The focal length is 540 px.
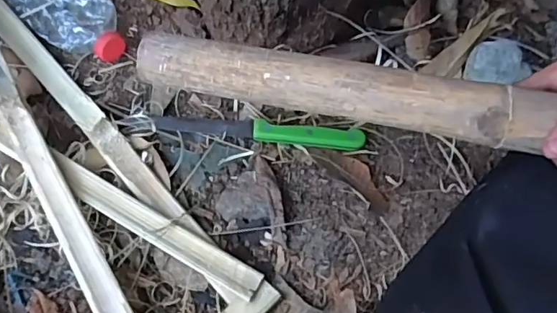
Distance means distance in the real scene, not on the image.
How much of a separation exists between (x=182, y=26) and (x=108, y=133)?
15.4cm

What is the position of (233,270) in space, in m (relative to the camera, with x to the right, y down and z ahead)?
(-0.043, 0.105, 0.501)

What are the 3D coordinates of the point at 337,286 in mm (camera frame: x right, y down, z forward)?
(54, 122, 518)

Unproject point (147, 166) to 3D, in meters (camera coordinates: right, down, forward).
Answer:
(-0.133, 0.010, 0.535)

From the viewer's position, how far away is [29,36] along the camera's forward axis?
56.9 centimetres

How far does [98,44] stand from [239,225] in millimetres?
242

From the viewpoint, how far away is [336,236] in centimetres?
53.2

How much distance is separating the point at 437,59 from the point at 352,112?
0.26 meters

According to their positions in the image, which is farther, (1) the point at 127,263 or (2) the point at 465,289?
(1) the point at 127,263

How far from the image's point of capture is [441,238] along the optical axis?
490mm

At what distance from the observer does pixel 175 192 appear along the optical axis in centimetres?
53.9

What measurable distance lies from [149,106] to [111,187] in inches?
3.95

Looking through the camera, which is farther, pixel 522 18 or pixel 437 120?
pixel 522 18

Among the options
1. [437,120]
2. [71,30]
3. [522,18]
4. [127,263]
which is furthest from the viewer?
[522,18]

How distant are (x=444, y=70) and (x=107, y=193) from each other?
1.273ft

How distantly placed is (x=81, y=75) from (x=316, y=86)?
1.006 ft

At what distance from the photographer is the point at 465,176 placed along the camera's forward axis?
0.57m

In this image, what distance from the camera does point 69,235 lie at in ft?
1.58

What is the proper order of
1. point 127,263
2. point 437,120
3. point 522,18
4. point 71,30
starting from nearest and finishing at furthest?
point 437,120 → point 127,263 → point 71,30 → point 522,18

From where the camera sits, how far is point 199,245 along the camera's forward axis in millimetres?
502

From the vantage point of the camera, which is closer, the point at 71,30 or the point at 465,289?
the point at 465,289

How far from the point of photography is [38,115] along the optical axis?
550 mm

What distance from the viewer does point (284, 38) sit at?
0.55m
